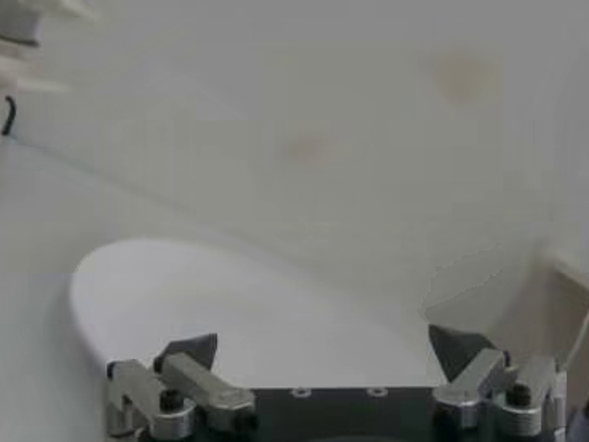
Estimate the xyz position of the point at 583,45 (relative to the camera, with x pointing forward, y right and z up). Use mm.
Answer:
(712, 399, 242)

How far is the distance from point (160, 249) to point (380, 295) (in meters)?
0.395

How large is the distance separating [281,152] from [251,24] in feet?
0.560

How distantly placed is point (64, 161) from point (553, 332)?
73.7 centimetres

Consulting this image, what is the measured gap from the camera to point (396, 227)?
75.1 centimetres

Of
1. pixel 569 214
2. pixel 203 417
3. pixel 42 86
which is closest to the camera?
pixel 203 417

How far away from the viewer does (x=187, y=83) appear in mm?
695

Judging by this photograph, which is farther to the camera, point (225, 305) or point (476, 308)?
point (476, 308)

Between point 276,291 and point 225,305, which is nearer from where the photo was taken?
point 225,305

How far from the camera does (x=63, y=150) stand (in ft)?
2.286

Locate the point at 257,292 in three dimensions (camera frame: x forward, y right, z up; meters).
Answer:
(0.509, -0.035, -0.069)

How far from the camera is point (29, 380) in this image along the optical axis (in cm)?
28.5

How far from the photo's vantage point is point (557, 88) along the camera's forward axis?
72.3cm

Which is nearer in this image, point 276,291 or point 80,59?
point 276,291

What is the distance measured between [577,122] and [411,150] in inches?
9.52

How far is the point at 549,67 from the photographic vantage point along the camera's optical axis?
717 millimetres

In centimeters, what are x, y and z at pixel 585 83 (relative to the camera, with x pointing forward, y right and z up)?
(72.3, 40.7, 19.2)

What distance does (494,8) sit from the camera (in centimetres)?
69.7

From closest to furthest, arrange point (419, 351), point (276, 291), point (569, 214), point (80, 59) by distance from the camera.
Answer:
point (276, 291)
point (419, 351)
point (80, 59)
point (569, 214)

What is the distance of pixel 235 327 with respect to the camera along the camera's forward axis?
0.438 meters

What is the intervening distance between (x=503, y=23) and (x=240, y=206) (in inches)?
17.14

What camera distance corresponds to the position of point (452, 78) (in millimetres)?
713

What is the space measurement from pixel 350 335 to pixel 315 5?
16.98 inches
